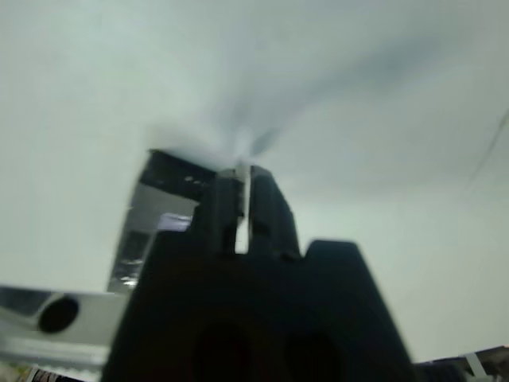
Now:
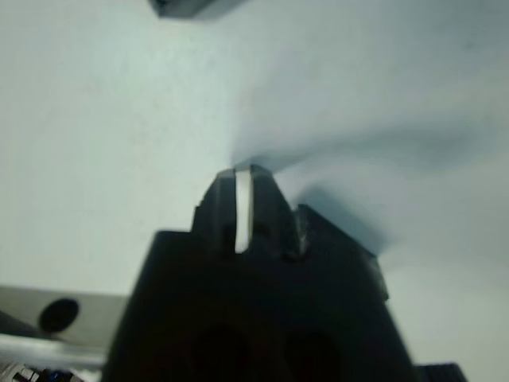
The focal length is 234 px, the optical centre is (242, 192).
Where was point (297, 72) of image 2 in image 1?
[81, 26]
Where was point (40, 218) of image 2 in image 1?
out of view
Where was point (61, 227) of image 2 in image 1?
out of view
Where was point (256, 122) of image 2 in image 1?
[73, 87]
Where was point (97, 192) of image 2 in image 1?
out of view
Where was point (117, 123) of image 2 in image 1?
out of view
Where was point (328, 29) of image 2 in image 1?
out of view
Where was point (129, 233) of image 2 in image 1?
[26, 230]
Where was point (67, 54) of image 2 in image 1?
out of view
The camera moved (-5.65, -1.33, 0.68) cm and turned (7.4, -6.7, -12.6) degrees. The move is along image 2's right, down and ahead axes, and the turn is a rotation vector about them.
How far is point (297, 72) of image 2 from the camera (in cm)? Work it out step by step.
In image 1: (81, 26)
Lens distortion: small
Corrected for the turn = (81, 26) rotated by (-7.4, 6.7, 12.6) degrees = (160, 52)
Shift in x = 160 - 297 = -137 px
Pixels from centre = 160 - 242 = -82 px
Depth = (focal length * move right - pixels from centre * move ahead) / shift = (234 * (-5.65) - (-82) * 0.68) / (-137) = (-1322.1 - (-55.76)) / (-137) = -1266.34 / (-137) = 9.2 cm
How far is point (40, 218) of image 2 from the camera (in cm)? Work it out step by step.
In image 1: out of view, so can't triangulate
Depth ≈ 19.2 cm
